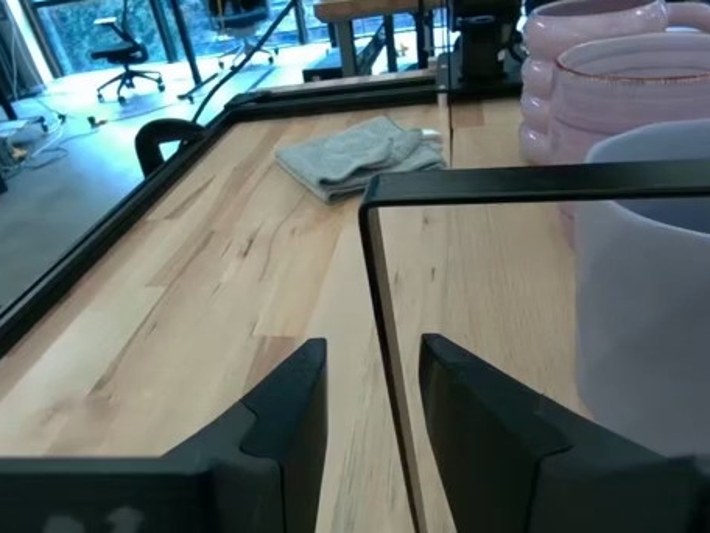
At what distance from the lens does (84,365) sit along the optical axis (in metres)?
0.345

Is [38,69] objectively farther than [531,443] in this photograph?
Yes

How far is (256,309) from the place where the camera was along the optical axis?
1.227 ft

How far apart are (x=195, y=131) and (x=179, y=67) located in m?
5.209

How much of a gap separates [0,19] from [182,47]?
5.275 feet

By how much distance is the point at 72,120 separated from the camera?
4662 millimetres

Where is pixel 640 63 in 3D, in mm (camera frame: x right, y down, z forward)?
(150, -107, 274)

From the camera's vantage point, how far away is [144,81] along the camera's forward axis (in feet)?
17.655

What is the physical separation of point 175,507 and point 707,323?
0.155 meters

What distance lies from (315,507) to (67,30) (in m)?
6.229

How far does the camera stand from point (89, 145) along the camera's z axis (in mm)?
4100

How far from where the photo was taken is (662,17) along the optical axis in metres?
0.330

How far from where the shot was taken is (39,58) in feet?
16.080

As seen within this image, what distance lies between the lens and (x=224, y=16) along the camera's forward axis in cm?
479.5

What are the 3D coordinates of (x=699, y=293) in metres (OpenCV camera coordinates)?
(0.093, 0.007, 0.141)

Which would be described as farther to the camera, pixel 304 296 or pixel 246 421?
pixel 304 296

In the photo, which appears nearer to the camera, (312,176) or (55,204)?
(312,176)

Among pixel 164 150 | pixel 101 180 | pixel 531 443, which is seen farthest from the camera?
pixel 101 180

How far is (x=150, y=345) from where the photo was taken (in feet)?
1.162

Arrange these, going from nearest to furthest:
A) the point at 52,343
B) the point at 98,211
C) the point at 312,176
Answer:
1. the point at 52,343
2. the point at 312,176
3. the point at 98,211

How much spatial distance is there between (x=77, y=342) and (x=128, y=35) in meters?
5.625

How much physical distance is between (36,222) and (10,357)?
3.106m

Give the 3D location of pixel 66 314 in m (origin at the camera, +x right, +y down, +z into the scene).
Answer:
(-0.238, 0.039, 0.399)
